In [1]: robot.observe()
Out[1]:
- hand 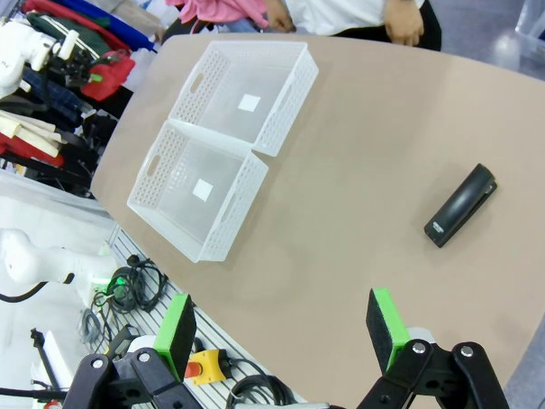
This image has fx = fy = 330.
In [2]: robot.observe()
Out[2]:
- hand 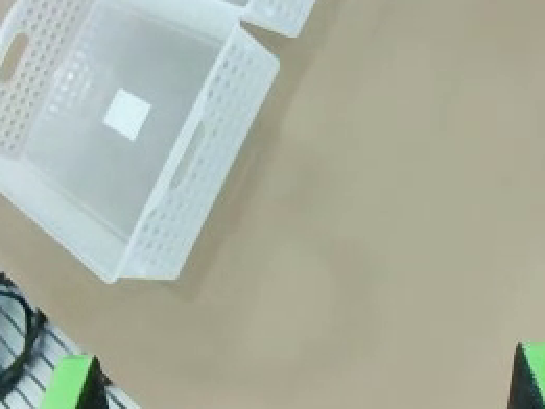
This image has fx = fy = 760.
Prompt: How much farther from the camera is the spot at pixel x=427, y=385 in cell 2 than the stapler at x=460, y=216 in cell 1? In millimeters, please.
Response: 109 millimetres

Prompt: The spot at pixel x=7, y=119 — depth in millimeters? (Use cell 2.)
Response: 726 millimetres

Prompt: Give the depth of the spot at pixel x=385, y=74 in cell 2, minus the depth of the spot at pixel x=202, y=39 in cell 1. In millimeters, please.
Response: -341 millimetres

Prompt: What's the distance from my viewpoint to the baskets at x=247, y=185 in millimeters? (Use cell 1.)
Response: 556 millimetres

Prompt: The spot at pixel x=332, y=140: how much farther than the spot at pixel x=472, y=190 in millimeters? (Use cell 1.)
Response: 189 millimetres

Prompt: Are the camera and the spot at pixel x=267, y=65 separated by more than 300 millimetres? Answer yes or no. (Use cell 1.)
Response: Yes

